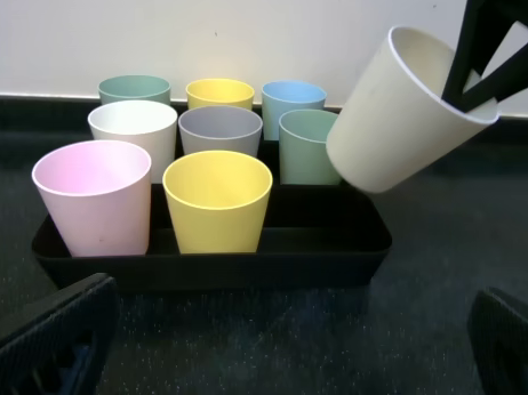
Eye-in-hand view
Estimate the width of the yellow cup @ column 217, row 199: is it below 30 mm?
no
Does the cream cup @ column 401, row 115 lie closer to the camera than the yellow cup @ column 217, row 199, or farther from it?
closer
Going by the image alone, is the pink cup @ column 93, row 195 on the right or the left of the black tray @ column 214, row 265?
left
Keeping the yellow cup @ column 217, row 199 where it is, which way must the cream cup @ column 401, row 115 be moved to reach it, right or left?
left
